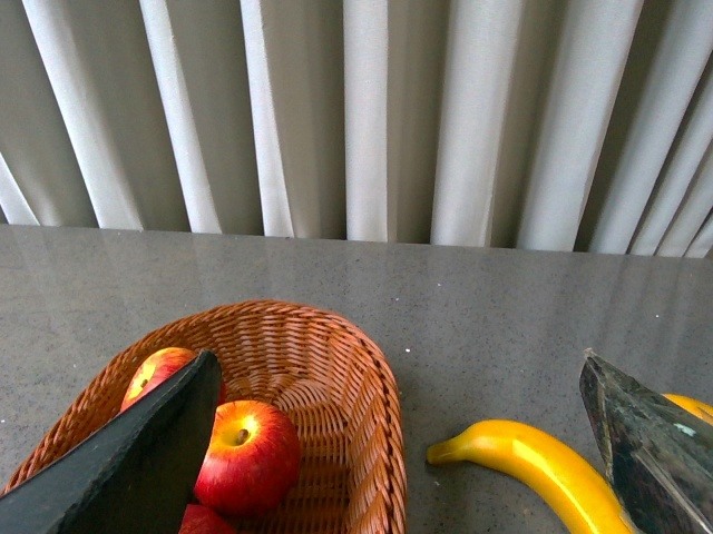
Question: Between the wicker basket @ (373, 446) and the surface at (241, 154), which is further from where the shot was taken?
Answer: the surface at (241, 154)

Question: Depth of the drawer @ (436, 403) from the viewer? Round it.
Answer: I can't find the drawer in this picture.

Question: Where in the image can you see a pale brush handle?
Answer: I don't see a pale brush handle.

